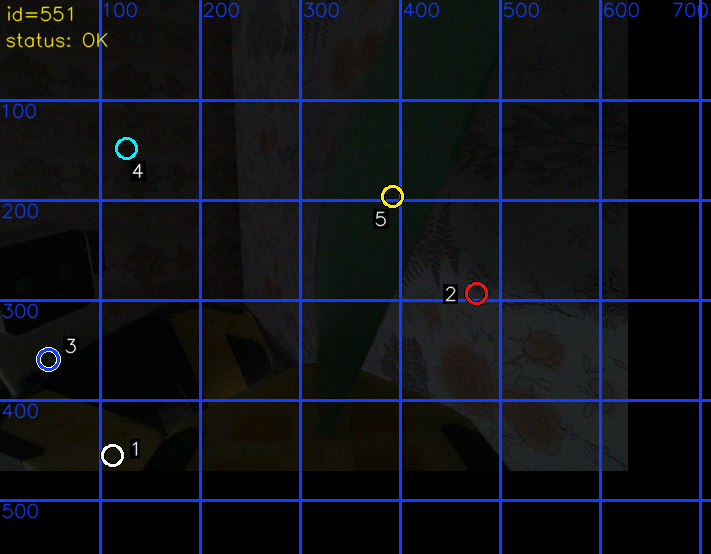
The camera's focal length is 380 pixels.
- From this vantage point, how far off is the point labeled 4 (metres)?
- 0.606m
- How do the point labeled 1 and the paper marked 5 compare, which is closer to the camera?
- the paper marked 5
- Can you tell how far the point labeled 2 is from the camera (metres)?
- 0.211m
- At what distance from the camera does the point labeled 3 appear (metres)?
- 0.184m
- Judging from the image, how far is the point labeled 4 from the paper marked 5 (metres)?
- 0.650m
